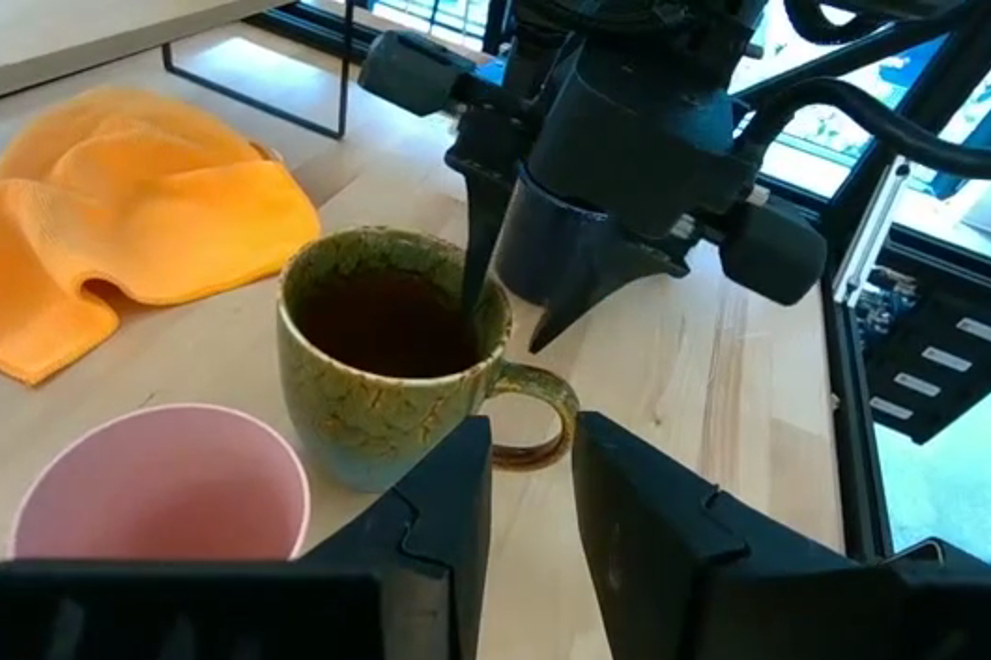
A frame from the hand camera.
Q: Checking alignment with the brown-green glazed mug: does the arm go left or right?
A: Left
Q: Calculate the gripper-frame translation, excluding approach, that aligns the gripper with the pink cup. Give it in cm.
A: 11.7 centimeters to the left, 7.2 centimeters down
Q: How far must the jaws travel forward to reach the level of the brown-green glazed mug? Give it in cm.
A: ~11.3 centimeters
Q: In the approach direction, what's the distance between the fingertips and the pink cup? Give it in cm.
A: ~9.5 centimeters
